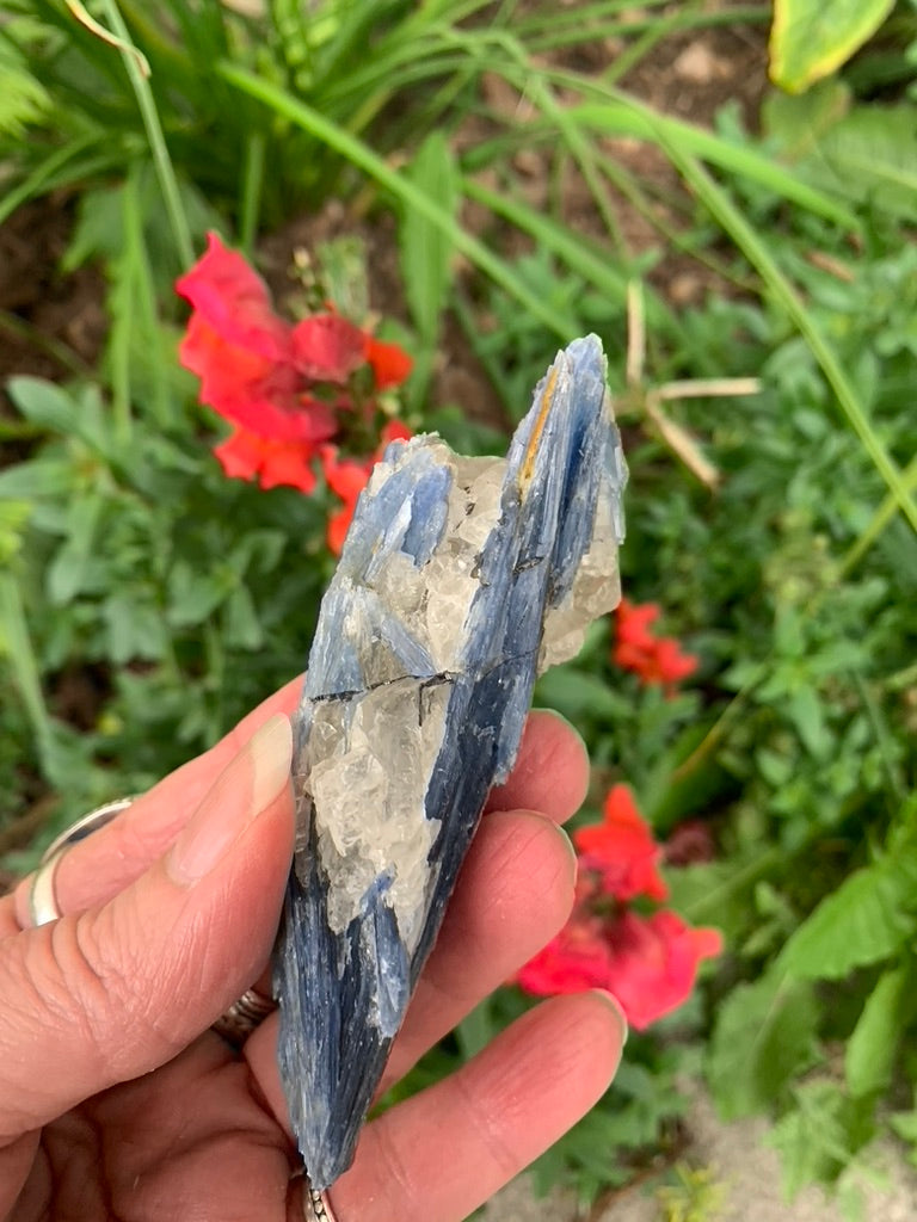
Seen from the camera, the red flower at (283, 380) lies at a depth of 379mm.
